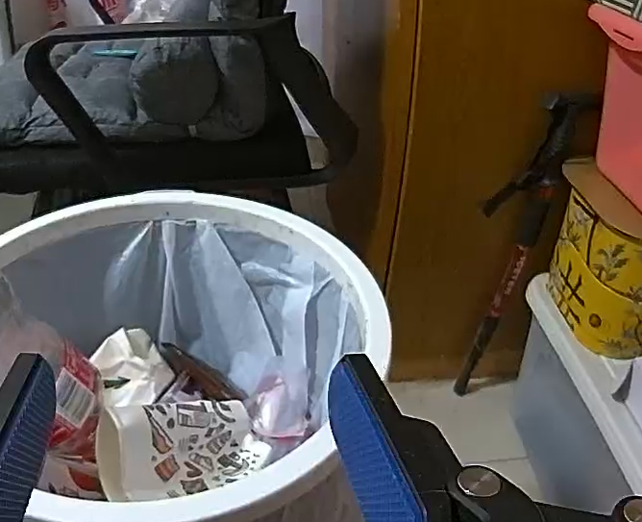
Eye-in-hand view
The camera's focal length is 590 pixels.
<question>How far off is pixel (x=248, y=30) from whoever took this picture?
A) 598 mm B) 388 mm</question>
<answer>A</answer>
<question>Quick sanity check: pixel (x=452, y=162) more than 500 mm out from the camera?
A) Yes B) No</question>
<answer>A</answer>
<question>From where the camera sits, does pixel (x=25, y=429) lie nearer than pixel (x=314, y=315)?
A) No B) Yes</question>
<answer>B</answer>
<question>How much distance lies between pixel (x=452, y=162) and pixel (x=25, y=429), point to point?
A) 687 mm B) 282 mm C) 440 mm D) 1073 mm</question>
<answer>A</answer>
<question>Using depth, how far is pixel (x=130, y=391) from pixel (x=248, y=30)?
A) 418 mm B) 703 mm</question>
<answer>A</answer>
<question>how far is pixel (x=212, y=119) from pixel (x=574, y=211) in real life
A) 249 mm B) 461 mm C) 134 mm D) 72 mm</question>
<answer>B</answer>
<question>Depth to pixel (x=212, y=119), please.
A) 1012 mm B) 1502 mm C) 2227 mm D) 682 mm</question>
<answer>D</answer>
